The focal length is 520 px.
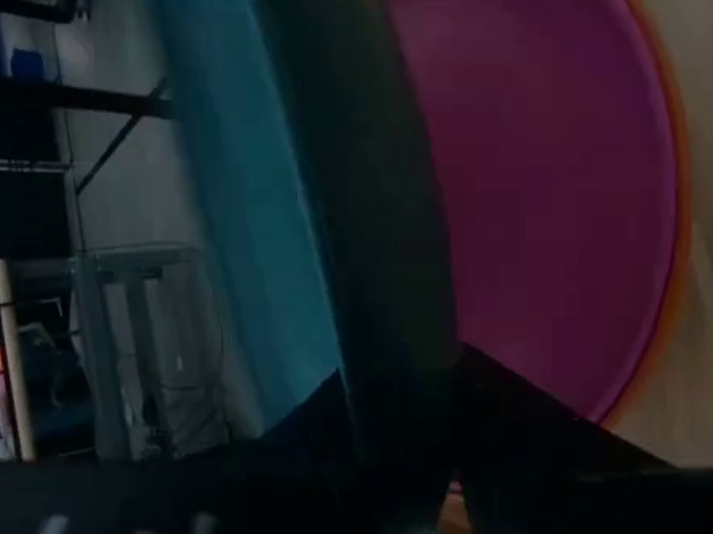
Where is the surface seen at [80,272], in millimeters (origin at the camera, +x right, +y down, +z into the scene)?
(-1171, 25, 2227)

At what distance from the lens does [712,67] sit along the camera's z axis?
0.171m

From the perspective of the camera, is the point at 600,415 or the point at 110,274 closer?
the point at 600,415

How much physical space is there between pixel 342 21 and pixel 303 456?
0.178ft

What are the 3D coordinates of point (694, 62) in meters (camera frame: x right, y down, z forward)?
(0.118, -0.071, 0.175)

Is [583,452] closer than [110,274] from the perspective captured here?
Yes

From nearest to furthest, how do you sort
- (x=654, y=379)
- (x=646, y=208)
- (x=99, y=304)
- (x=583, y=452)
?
(x=583, y=452) → (x=646, y=208) → (x=654, y=379) → (x=99, y=304)

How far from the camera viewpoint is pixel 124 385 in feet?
7.695

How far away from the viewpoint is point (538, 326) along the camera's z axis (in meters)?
0.170

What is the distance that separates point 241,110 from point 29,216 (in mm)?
4279

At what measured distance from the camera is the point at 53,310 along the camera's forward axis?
8.017 feet

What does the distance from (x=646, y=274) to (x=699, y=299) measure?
5.6 centimetres

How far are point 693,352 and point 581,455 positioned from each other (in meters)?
0.160

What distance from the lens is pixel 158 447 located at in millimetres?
2324

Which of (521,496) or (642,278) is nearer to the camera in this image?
(521,496)

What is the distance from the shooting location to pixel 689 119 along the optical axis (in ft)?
0.583

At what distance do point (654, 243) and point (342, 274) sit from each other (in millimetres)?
117

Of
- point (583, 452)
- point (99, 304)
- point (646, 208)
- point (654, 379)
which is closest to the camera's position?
point (583, 452)

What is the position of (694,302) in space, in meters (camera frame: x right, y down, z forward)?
(0.124, 0.013, 0.182)

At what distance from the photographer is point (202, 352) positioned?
2.348 meters

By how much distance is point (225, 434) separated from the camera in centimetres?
227.8

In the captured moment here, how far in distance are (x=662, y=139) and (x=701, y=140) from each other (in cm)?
5.4

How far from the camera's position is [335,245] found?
64 mm
